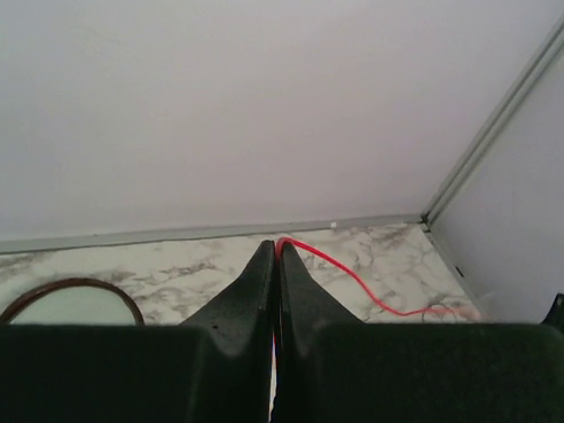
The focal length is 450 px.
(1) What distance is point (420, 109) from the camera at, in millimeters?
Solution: 860 millimeters
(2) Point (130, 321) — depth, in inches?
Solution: 27.0 inches
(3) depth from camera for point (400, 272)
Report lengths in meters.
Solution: 0.965 meters
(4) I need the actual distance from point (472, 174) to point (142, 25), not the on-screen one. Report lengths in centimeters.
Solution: 80.0 centimeters
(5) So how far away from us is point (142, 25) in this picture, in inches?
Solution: 22.2 inches
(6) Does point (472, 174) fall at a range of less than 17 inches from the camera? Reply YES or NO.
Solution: NO
